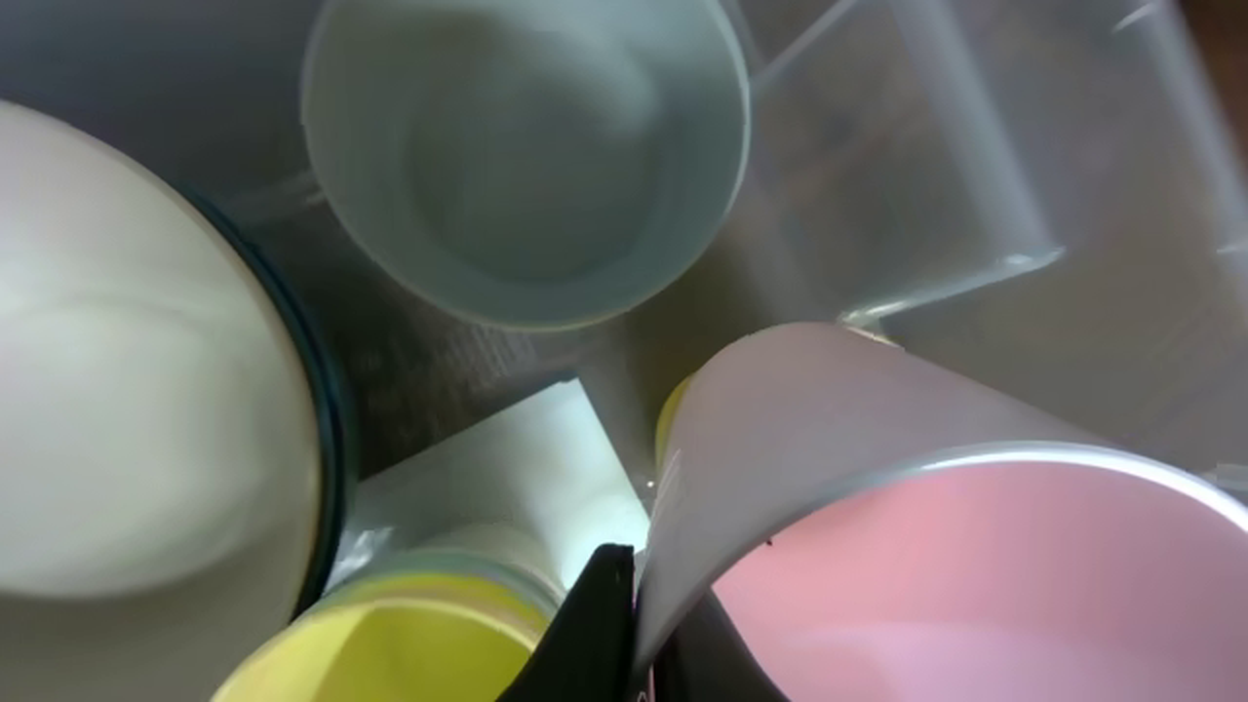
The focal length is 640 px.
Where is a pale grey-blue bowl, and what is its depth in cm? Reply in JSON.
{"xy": [527, 145], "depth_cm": 22.5}
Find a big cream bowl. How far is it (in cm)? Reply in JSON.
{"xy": [117, 390], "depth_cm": 19.1}
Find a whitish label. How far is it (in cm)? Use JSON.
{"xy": [488, 468], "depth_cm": 23.0}
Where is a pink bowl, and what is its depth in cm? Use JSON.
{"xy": [975, 584], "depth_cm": 12.1}
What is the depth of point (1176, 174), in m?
0.278
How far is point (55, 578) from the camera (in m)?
0.187
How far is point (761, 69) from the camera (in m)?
0.254
